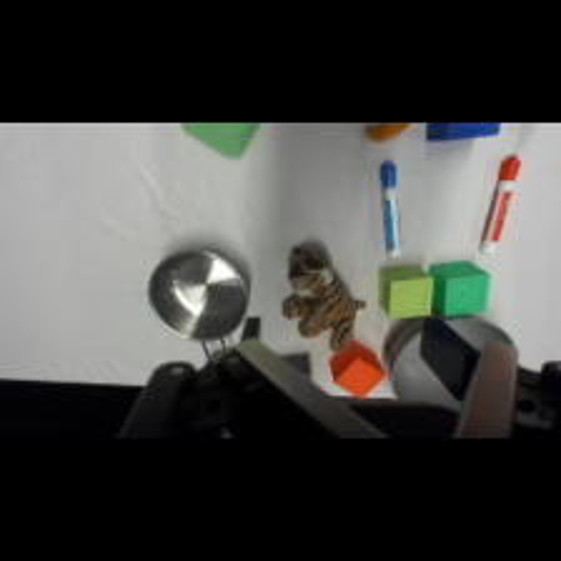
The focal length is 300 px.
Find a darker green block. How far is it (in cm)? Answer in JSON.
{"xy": [459, 289], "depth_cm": 39.0}
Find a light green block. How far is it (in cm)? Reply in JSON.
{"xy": [404, 294], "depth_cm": 39.6}
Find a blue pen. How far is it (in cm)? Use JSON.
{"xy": [391, 224], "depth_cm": 39.5}
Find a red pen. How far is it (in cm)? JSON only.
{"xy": [509, 171], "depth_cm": 37.4}
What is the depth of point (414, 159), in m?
0.385
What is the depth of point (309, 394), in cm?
8.3
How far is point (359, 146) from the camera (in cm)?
37.9
